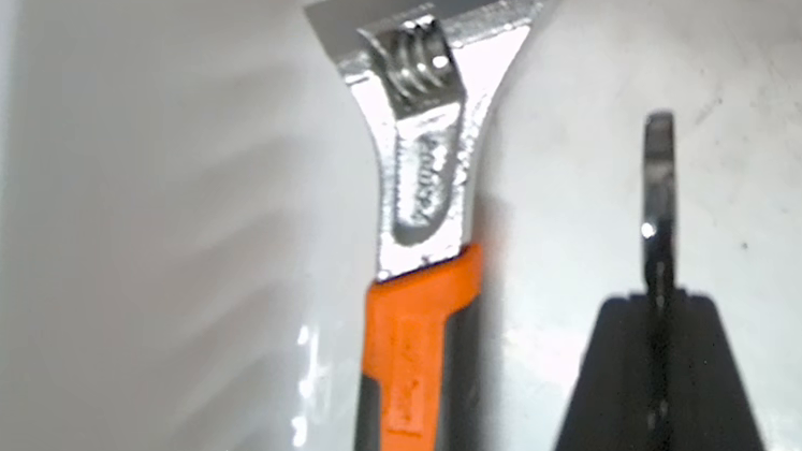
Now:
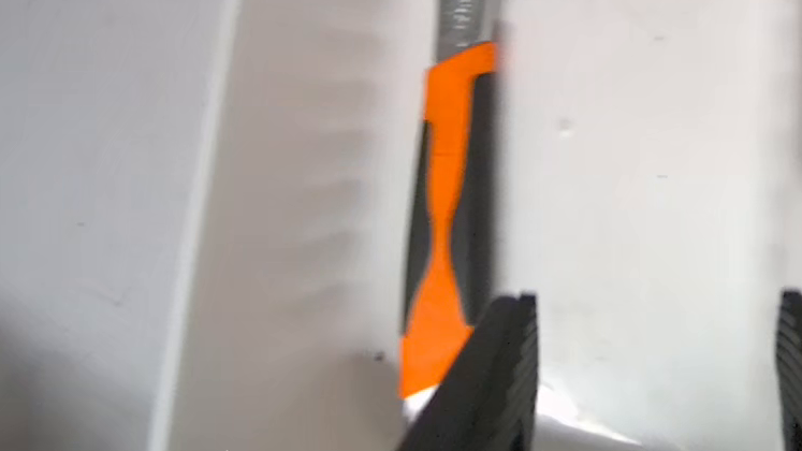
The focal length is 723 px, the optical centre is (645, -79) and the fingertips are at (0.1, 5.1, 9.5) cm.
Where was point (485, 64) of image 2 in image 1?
[464, 292]
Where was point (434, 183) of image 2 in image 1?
out of view
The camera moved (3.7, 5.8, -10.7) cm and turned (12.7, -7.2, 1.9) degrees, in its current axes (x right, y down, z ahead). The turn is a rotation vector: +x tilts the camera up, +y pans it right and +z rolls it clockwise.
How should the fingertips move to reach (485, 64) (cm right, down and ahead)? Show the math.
Match in image 1: (464, 292)
Lens distortion: small
With the camera's turn undone = (464, 292) rotated by (-12.7, 7.2, -1.9) degrees = (555, 517)
Shift in y = 517 - 64 = 453 px
Pixels from centre = 517 - (-79) = 596 px
Depth = (focal length · move down - pixels from centre · move ahead) / shift = (723 · 5.8 - 596 · (-10.7)) / 453 = (4193.4 - (-6377.2)) / 453 = 10570.6 / 453 = 23.3 cm
Right of the camera ≈ -5.2 cm
Down from the camera ≈ 4.3 cm
From the fingertips = (right, down, depth) - fingertips = (-5.2, 4.3, 23.3) - (0.1, 5.1, 9.5) = (-5.3, -0.8, 13.8) cm
Between the fingers? no
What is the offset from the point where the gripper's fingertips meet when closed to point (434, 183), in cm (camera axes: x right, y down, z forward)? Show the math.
Match in image 1: out of view, so can't triangulate
Depth ≈ 23.4 cm
Right of the camera ≈ -6.8 cm
Down from the camera ≈ 7.9 cm
From the fingertips = (right, down, depth) - fingertips = (-6.8, 7.9, 23.4) - (0.1, 5.1, 9.5) = (-6.9, 2.8, 13.9) cm
Between the fingers? no
